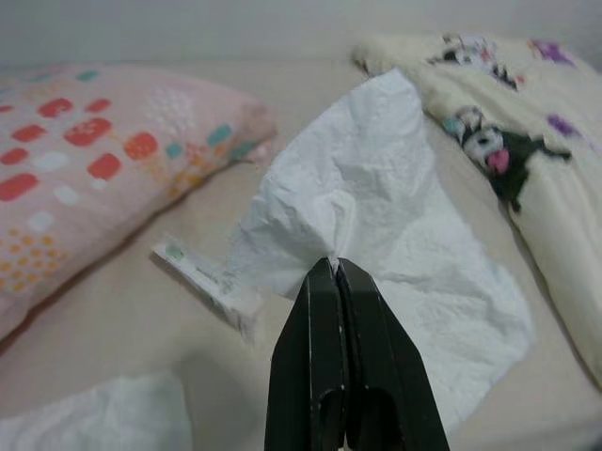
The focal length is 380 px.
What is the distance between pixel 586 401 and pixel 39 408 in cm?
51.7

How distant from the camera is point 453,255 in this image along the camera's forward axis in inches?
5.59

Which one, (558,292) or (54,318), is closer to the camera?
(54,318)

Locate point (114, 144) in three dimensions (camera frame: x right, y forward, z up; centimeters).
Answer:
(-20.0, 39.7, 8.3)

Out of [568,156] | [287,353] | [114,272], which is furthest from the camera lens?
[568,156]

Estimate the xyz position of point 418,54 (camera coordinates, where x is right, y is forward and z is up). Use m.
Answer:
(0.264, 0.863, 0.387)

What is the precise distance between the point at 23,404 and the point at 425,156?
39.8cm

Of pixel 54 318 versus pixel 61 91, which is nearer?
pixel 54 318

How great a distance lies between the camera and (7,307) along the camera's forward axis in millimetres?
330

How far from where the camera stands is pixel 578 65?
939 millimetres

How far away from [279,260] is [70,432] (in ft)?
1.065

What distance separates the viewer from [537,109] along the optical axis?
0.755m

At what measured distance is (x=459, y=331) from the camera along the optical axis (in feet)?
0.427

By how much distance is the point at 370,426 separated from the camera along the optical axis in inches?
2.67

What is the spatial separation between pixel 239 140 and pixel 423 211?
0.381m

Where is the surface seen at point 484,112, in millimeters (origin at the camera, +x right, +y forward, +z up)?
(332, 687, 201)

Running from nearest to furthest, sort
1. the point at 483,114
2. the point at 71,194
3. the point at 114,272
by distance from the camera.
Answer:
the point at 71,194 → the point at 114,272 → the point at 483,114

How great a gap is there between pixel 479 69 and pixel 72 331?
2.966 ft

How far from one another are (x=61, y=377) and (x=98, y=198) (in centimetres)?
17.1

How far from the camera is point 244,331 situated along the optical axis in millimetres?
377

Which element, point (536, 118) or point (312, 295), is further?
point (536, 118)

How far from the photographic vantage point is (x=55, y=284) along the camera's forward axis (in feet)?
1.200

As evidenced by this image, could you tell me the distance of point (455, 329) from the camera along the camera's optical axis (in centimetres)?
13.0
